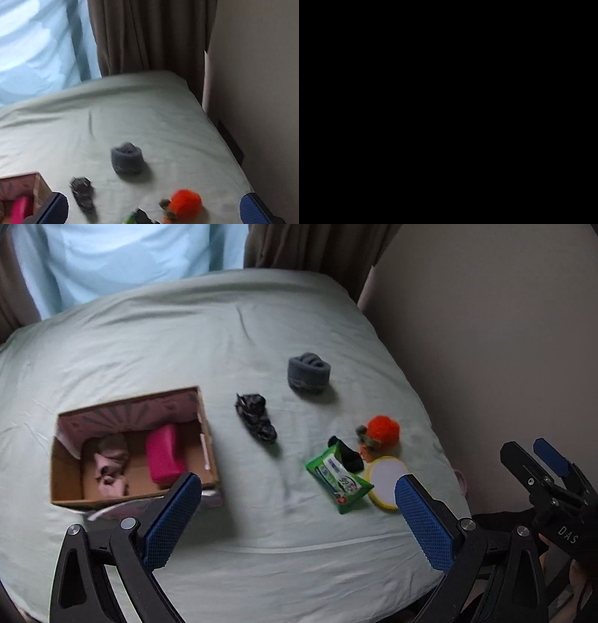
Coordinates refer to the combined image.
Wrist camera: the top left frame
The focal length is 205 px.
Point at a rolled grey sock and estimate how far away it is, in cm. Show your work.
Position in the image: (126, 158)
Opposite edges: (122, 143), (132, 176)
Size in pixels = sqrt((132 - 122)**2 + (176 - 143)**2) = 34 px
Physical size ~ 9.0 cm
Distance from the camera = focal length * physical size / size in pixels = 205 * 9.0 / 34 = 54.3 cm
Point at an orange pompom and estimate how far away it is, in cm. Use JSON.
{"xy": [186, 202], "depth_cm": 40.9}
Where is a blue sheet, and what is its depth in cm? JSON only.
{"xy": [13, 47], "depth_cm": 88.4}
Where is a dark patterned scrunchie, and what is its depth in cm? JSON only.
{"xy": [82, 194], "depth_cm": 47.3}
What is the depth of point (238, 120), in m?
0.786
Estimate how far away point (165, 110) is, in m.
0.729
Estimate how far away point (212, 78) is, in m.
0.940
